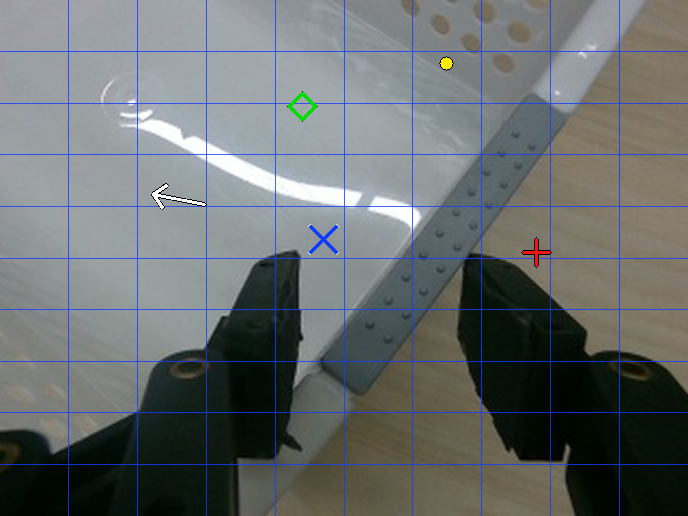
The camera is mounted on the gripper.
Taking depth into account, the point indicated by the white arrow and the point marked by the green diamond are 73 mm apart.
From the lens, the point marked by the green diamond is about 203 mm away.
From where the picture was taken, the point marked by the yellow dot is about 202 mm away.
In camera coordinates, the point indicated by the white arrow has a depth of 191 mm.
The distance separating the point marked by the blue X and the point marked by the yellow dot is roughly 95 mm.
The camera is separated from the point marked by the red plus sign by 185 mm.
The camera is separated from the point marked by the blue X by 186 mm.
